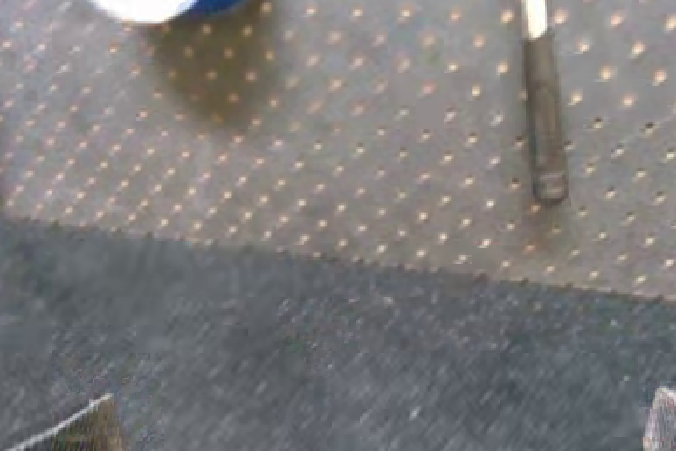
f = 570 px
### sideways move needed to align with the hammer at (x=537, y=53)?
right: 7.2 centimeters

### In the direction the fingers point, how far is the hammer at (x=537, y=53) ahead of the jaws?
22.2 centimeters

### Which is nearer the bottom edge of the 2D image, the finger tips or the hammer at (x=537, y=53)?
the finger tips

